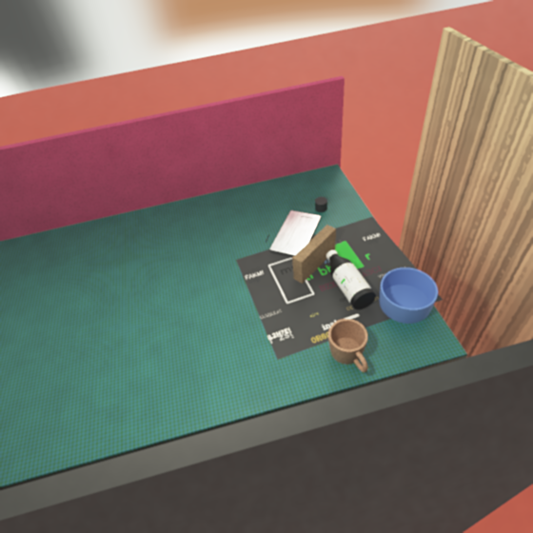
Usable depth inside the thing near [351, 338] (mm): 63 millimetres
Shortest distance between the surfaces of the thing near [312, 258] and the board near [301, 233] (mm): 25 millimetres
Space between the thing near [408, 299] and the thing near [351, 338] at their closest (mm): 100 millimetres
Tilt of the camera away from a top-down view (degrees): 43 deg
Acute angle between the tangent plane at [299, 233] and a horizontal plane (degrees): 0 deg
